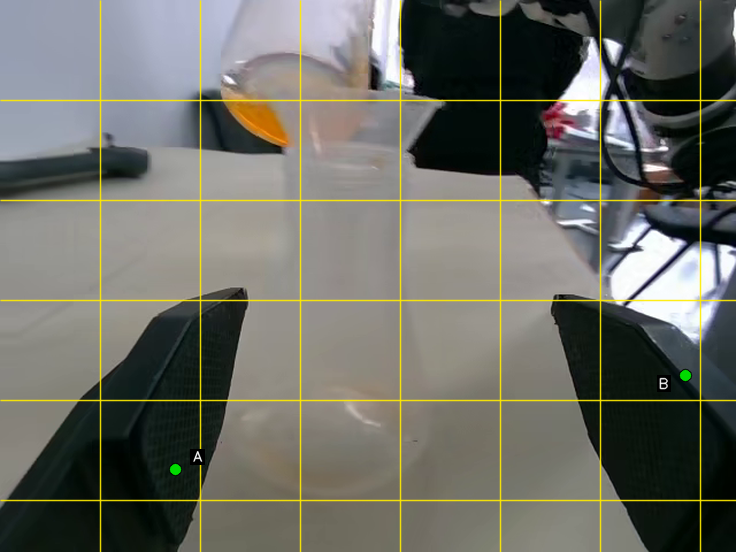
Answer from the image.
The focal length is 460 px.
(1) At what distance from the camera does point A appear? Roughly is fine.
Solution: Approx. 64 mm.
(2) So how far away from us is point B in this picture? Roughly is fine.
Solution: Approx. 63 mm.
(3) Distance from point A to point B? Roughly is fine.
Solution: Approx. 74 mm.
